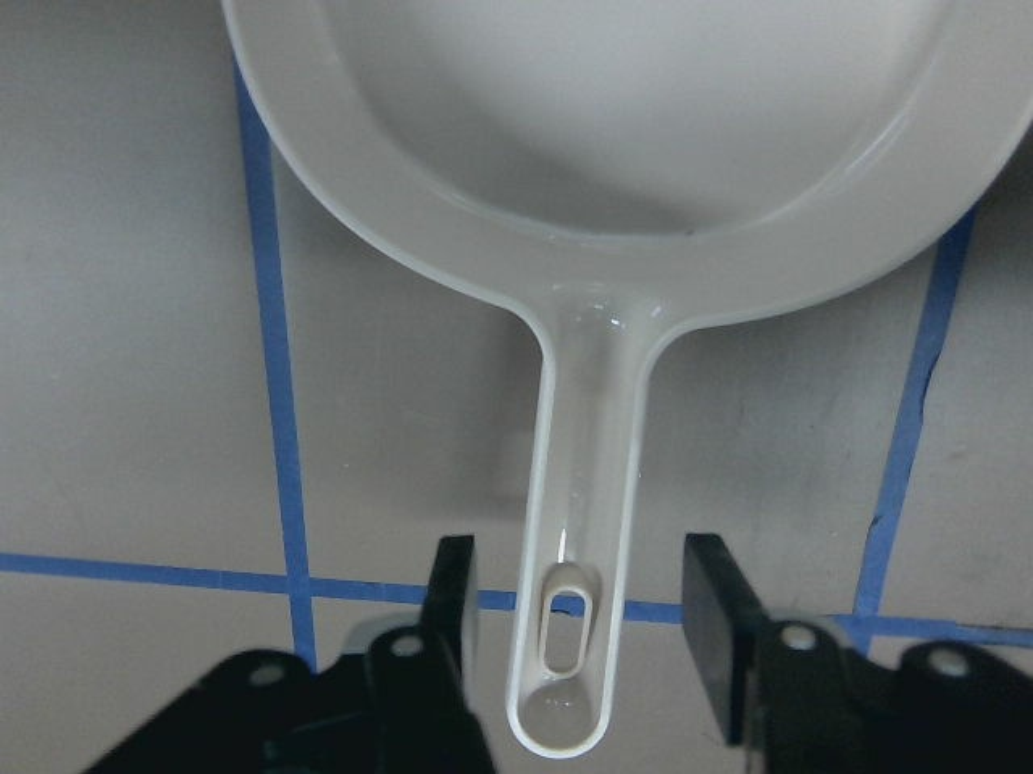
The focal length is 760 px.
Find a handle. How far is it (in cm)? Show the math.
Location: (601, 347)
Endpoints: (526, 521), (630, 535)
Apparent span = √((630 - 526)² + (535 - 521)²) = 105 px
True span ≈ 2.8 cm
Distance = focal length · true span / apparent span = 760 · 2.8 / 105 = 20.3 cm
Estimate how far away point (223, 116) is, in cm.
25.4
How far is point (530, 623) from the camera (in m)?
0.202
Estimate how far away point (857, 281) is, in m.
0.199
